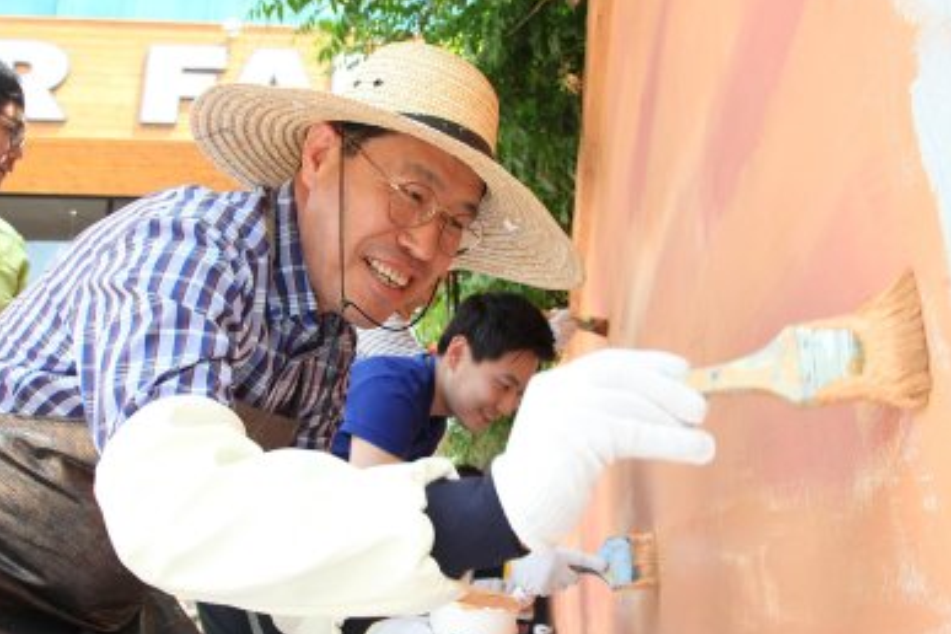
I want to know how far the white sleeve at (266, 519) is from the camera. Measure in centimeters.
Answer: roughly 111.0 cm
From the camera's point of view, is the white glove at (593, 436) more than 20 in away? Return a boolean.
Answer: true
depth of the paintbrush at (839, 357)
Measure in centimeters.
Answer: roughly 97.4 cm
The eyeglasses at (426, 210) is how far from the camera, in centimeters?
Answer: roughly 155.4 cm
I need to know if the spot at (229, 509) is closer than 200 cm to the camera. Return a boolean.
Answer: true
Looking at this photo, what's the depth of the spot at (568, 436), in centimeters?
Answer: roughly 112.2 cm
